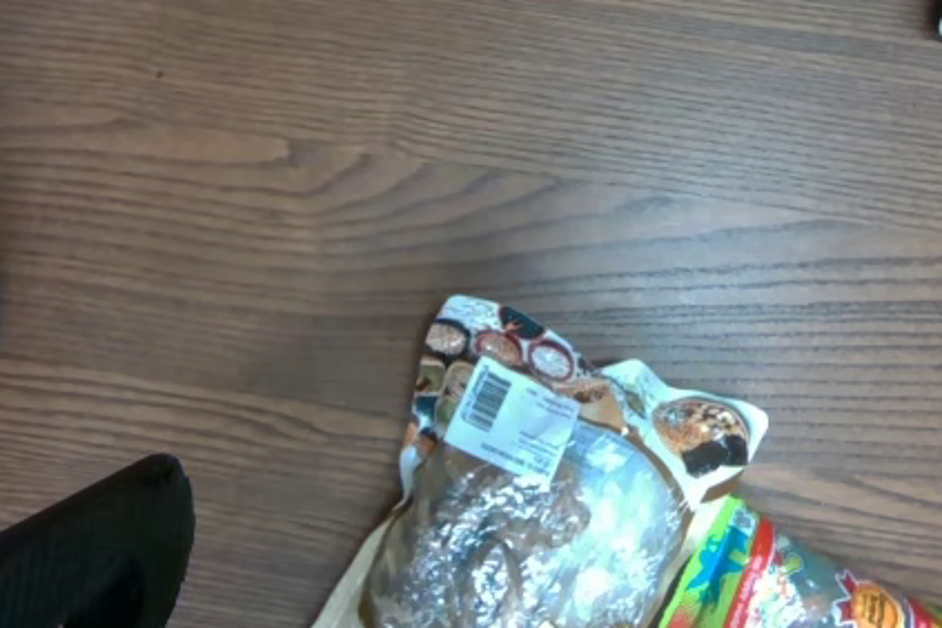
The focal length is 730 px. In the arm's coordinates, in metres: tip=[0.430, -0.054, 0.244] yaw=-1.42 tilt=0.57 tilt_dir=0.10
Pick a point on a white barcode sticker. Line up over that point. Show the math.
White barcode sticker: pixel (511, 426)
Going straight down, the gripper lands at: (544, 376)
Offset right in the image ≈ -0.014 m
Offset up in the image ≈ -0.021 m
Image right, in the arm's axes = (cos(yaw), sin(yaw)) = (cos(-1.42), sin(-1.42)) = (0.150, -0.989)
Image up, in the arm's axes = (-sin(yaw), cos(yaw)) = (0.989, 0.150)
Move = offset right · image right + offset up · image up = -0.014 · (0.150, -0.989) + (-0.021) · (0.989, 0.150) = (-0.023, 0.011) m
New position = tip + move = (0.430, -0.054) + (-0.023, 0.011) = (0.407, -0.043) m
Distance to move = √((-0.023)² + 0.011²) = 0.025 m
Lined up before the move (within 0.02 m)? 0.025 ≥ 0.02, so no
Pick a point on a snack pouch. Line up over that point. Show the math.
Snack pouch: pixel (575, 462)
Going straight down, the gripper lands at: (544, 376)
Offset right in the image ≈ 0.013 m
Offset up in the image ≈ -0.035 m
Image right, in the arm's axes = (cos(yaw), sin(yaw)) = (cos(-1.42), sin(-1.42)) = (0.150, -0.989)
Image up, in the arm's axes = (-sin(yaw), cos(yaw)) = (0.989, 0.150)
Move = offset right · image right + offset up · image up = 0.013 · (0.150, -0.989) + (-0.035) · (0.989, 0.150) = (-0.033, -0.018) m
New position = tip + move = (0.430, -0.054) + (-0.033, -0.018) = (0.397, -0.072) m
Distance to move = √((-0.033)² + (-0.018)²) = 0.038 m
Lined up before the move (within 0.02 m)? 0.038 ≥ 0.02, so no
